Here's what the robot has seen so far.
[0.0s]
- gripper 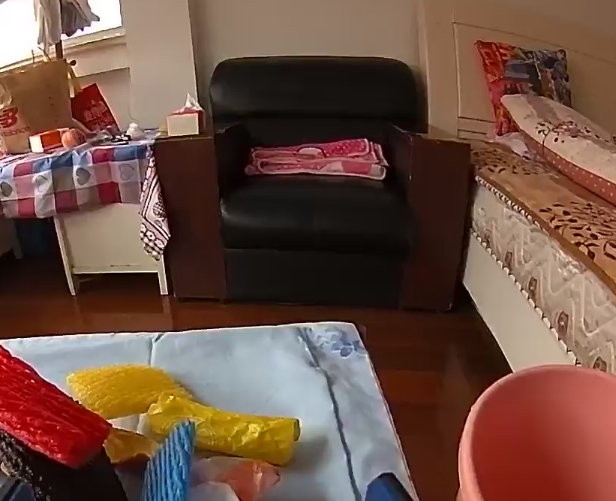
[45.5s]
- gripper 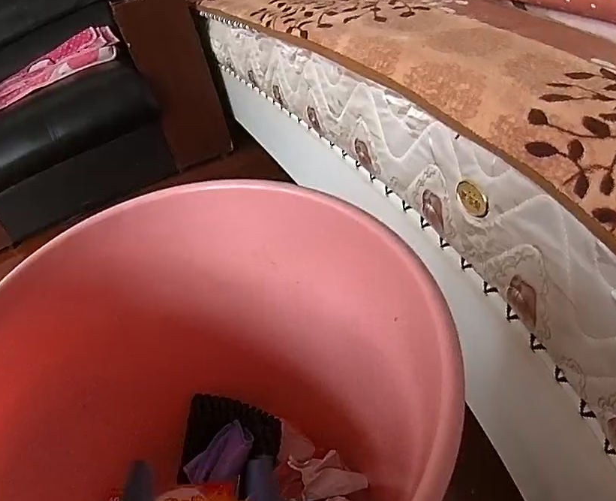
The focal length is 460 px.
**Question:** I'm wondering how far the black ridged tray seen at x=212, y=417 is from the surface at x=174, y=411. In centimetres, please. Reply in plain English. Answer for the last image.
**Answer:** 2.8cm or so.

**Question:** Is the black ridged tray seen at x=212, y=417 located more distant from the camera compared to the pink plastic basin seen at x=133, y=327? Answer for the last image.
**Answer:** yes

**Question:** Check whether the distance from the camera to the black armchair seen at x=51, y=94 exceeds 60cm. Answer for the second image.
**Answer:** yes

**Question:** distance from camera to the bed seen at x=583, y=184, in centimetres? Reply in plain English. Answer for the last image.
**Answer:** It's about 28.1cm away.

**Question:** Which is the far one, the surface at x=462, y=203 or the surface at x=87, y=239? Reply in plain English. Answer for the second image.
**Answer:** Looks like the surface at x=462, y=203.

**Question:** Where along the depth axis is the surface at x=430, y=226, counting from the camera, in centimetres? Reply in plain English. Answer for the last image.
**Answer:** Its depth is about 54.2cm.

